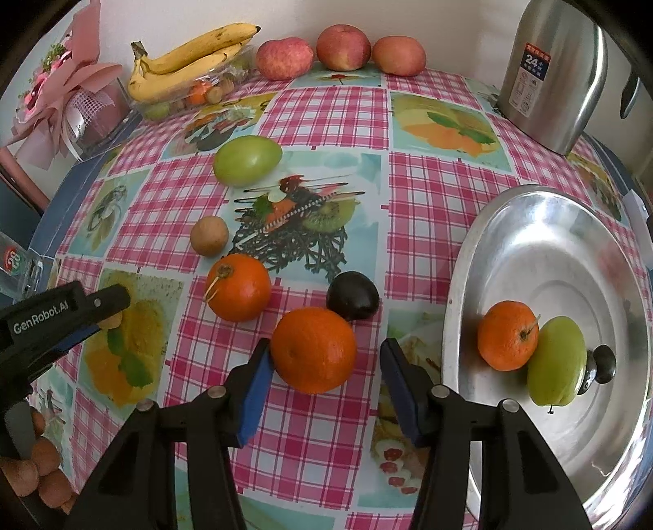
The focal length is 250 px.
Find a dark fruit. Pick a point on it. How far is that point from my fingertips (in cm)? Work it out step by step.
Where the fingertips would meet: at (327, 349), depth ≈ 12.9 cm
Dark fruit: at (353, 294), depth ≈ 12.1 cm
Ahead = object depth - fingertip depth = 12.1 - 12.9 = -0.8 cm
Right of the fingertips ≈ 1.3 cm
Down from the fingertips ≈ -3.0 cm
Straight-line distance = sqrt(ahead^2 + right^2 + down^2) = sqrt((-0.8)^2 + 1.3^2 + (-3.0)^2) = 3.4 cm
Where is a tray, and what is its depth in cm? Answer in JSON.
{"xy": [531, 228], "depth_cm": 13.3}
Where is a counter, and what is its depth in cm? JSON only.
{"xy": [327, 122], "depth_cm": 20.1}
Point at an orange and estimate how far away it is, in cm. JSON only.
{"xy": [313, 350], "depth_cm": 10.1}
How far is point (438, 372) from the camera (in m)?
0.119
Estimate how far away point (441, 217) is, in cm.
15.3
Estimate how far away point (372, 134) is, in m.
0.189
